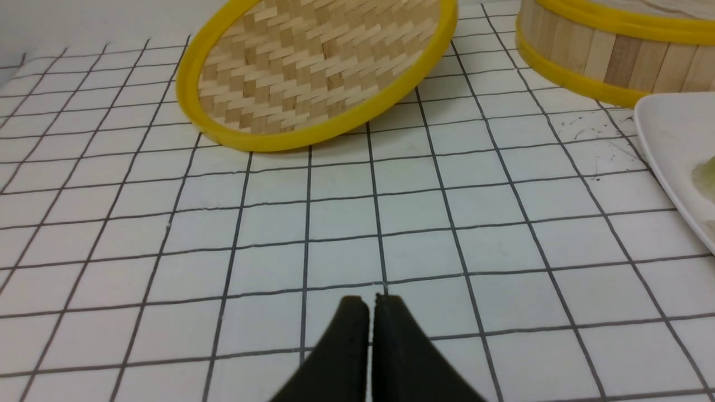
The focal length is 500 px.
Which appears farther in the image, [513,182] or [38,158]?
[38,158]

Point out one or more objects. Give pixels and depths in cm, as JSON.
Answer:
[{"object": "plate", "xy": [670, 127], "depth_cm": 35.8}]

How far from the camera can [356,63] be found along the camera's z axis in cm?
43.7

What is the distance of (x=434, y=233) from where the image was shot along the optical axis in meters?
0.32

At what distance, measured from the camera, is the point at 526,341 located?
0.26 metres

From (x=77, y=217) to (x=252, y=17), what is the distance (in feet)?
0.87

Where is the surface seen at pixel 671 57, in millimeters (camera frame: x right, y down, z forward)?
(226, -109, 368)

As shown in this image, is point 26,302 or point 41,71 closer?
point 26,302

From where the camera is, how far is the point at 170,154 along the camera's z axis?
1.333ft

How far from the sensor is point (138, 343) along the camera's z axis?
0.899 ft

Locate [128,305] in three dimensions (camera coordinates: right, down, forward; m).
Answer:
(-0.134, 0.057, 0.294)

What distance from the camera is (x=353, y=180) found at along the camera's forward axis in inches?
14.32

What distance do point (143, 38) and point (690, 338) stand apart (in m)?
0.59

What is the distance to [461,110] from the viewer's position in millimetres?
420

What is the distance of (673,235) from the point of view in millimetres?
301

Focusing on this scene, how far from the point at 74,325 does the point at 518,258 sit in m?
0.26

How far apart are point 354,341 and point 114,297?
0.835 ft

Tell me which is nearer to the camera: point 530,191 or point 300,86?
point 530,191
